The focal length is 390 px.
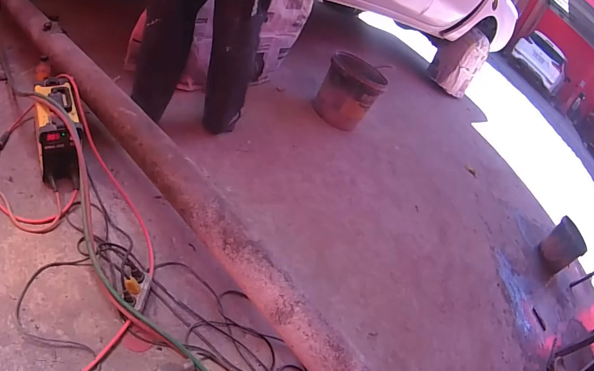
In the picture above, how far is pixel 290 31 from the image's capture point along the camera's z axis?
1.793 metres

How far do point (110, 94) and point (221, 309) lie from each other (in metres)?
0.692

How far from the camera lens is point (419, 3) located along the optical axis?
250.1 cm

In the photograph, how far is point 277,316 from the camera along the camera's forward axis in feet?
2.541

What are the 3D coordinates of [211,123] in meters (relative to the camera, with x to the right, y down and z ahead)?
(-0.313, -0.239, 1.424)

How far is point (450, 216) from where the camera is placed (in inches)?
75.00

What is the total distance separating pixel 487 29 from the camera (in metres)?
3.236

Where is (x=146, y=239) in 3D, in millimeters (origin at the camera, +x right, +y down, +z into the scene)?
(-411, 146, 991)

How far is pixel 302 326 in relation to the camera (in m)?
0.755

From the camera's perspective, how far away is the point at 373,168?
1.845 meters

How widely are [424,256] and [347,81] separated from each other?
858 mm

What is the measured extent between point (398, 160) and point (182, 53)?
51.06 inches

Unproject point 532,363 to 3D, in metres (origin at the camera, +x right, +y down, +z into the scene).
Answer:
(1.208, 0.748, 1.459)

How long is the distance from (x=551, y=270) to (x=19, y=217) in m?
2.861

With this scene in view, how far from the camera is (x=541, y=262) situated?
2.195 m

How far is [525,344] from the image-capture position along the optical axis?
151.6 cm
